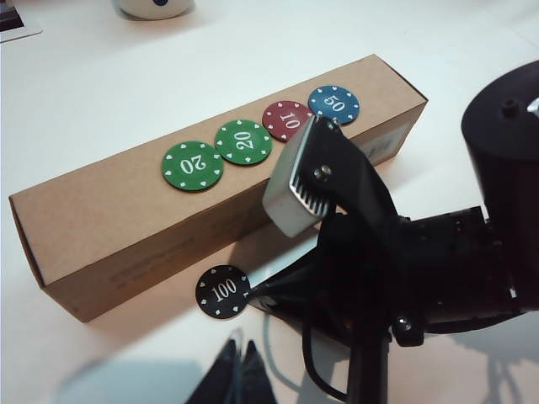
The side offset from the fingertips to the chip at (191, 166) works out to 4.6 centimeters left.
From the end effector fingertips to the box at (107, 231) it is 14.9 centimeters.
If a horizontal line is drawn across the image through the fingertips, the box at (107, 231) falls above it.
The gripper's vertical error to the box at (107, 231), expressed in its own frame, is 3.8 centimeters down.
